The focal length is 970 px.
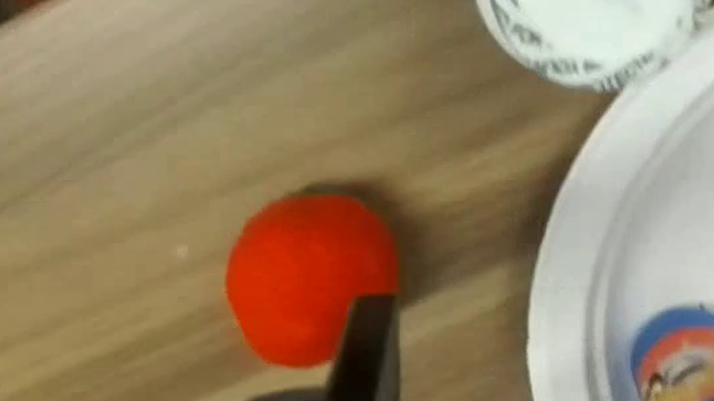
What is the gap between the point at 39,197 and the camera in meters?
0.28

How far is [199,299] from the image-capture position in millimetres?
290

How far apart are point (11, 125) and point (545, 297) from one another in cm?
15.3

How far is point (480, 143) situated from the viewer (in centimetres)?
26.6

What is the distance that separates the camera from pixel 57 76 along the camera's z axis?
27.3 centimetres

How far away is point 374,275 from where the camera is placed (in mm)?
244

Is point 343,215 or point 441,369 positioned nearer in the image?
point 343,215

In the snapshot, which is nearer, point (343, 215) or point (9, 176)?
point (343, 215)

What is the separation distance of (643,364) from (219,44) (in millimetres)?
145

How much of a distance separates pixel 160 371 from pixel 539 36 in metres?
0.17

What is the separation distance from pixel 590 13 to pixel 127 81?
0.473 feet

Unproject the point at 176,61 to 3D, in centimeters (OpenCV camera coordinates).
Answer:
(-4.7, -3.7, 26.8)

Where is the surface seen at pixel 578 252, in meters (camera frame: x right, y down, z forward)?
(0.059, 0.014, 0.255)

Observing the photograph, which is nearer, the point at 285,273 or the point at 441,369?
the point at 285,273

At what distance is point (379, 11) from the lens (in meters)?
0.26

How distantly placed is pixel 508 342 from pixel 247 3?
0.12 meters

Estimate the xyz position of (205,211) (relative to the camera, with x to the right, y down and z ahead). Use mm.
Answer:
(-42, 3, 281)

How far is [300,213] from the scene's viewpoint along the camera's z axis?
24.9 centimetres

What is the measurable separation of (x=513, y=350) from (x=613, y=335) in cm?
3.1

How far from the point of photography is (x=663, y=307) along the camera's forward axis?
27.3 centimetres

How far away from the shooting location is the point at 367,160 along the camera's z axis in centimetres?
27.1
